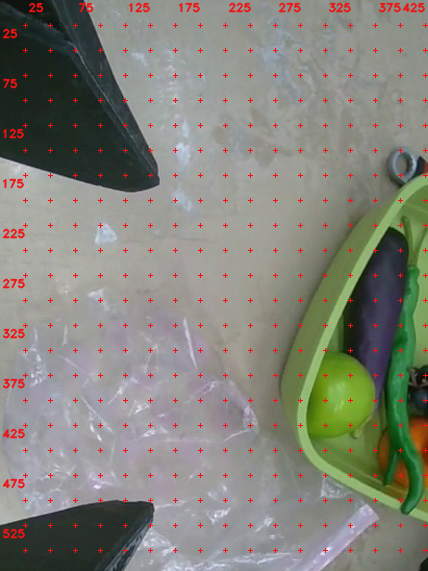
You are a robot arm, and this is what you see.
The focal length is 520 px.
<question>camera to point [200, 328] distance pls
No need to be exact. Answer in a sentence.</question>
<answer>The distance between the lens and point [200, 328] is 18 in.</answer>
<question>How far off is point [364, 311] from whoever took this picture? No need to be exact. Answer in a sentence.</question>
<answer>The distance between the lens and point [364, 311] is 19 in.</answer>
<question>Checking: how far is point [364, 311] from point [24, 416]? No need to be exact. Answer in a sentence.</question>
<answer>Point [364, 311] and point [24, 416] sit about 12 in from each other.</answer>
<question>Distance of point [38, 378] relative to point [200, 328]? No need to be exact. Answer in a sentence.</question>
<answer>The vector from point [200, 328] to point [38, 378] has a length of 6 in.</answer>
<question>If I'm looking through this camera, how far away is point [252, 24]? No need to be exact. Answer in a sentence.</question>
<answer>From the look of it, point [252, 24] is 18 in from the camera.</answer>
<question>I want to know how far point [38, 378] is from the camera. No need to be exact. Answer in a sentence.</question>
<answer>The distance between the lens and point [38, 378] is 16 in.</answer>
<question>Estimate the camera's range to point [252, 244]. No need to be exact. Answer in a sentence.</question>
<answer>Point [252, 244] is at a depth of 18 in.</answer>
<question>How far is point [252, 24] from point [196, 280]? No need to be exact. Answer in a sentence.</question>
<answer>Going straight from point [252, 24] to point [196, 280] covers 8 in.</answer>
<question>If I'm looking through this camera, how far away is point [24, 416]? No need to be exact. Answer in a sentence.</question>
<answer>The camera depth at point [24, 416] is 16 in.</answer>
